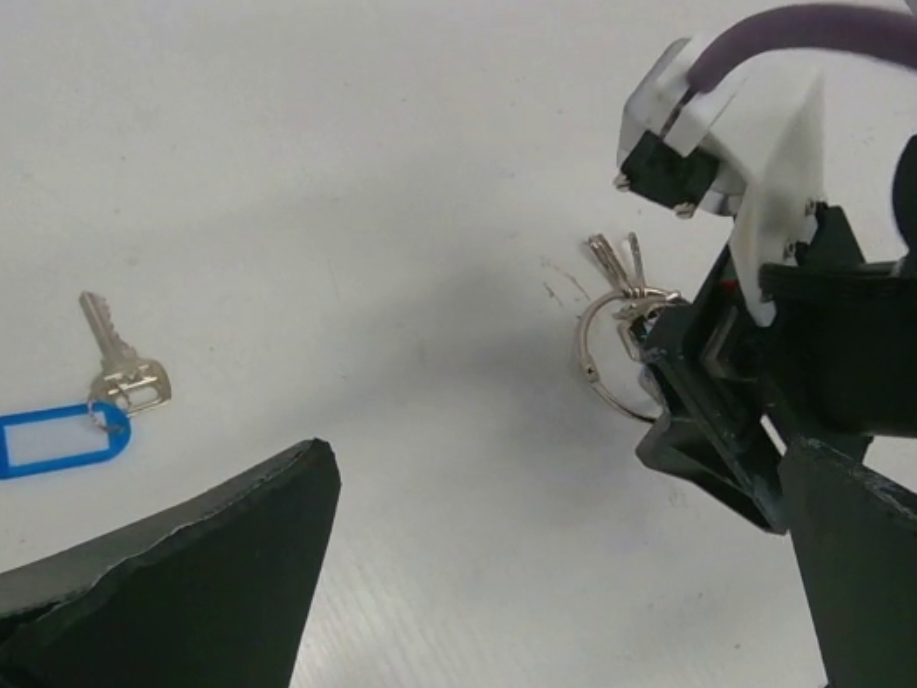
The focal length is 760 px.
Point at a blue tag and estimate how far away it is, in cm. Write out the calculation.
Position in the image: (2, 430)
Opposite edges: (42, 410), (52, 470)
Size in pixels = sqrt((52 - 42)^2 + (470 - 410)^2) = 61 px
True size ≈ 2.2 cm
Depth = focal length * true size / size in pixels = 760 * 2.2 / 61 = 27.4 cm
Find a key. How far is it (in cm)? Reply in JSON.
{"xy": [131, 383], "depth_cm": 28.2}
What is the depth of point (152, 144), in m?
0.322
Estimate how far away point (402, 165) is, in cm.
37.4
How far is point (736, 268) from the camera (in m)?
0.222
